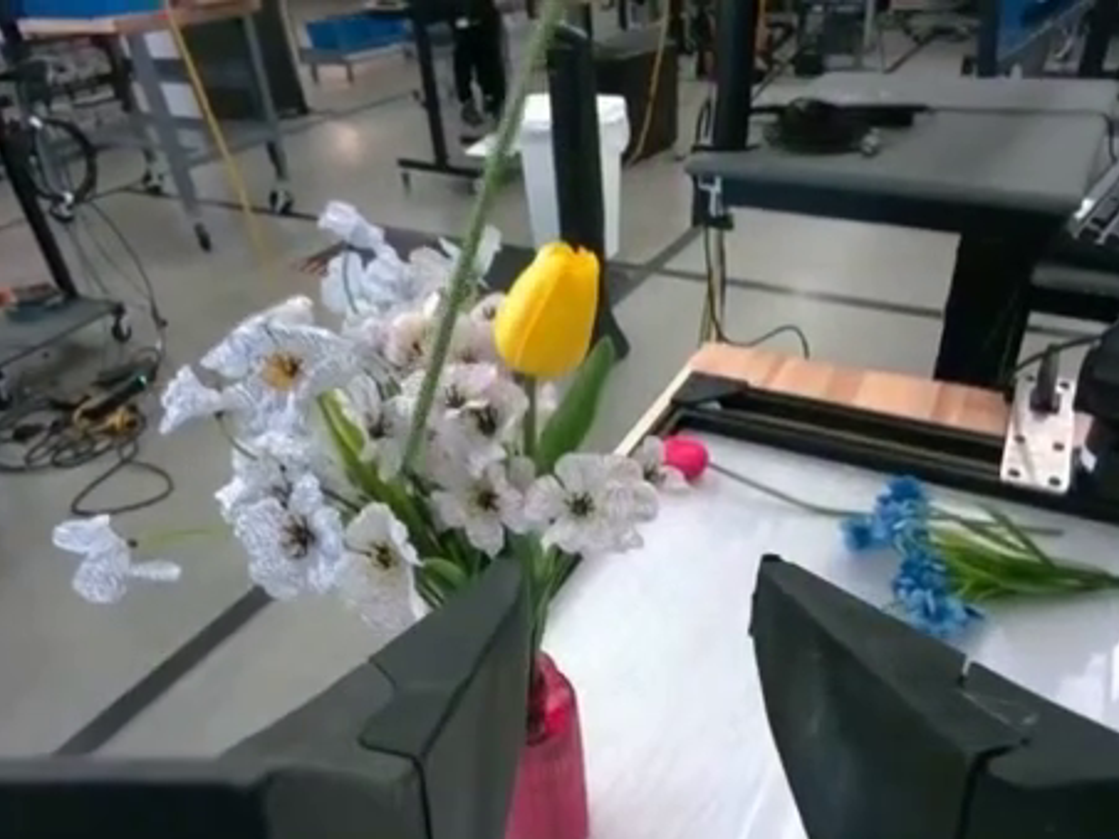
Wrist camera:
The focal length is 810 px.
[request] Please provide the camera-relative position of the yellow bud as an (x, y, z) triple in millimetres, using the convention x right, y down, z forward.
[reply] (-8, -46, 264)
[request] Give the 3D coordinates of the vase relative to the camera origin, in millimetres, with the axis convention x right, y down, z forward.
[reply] (-13, 165, 404)
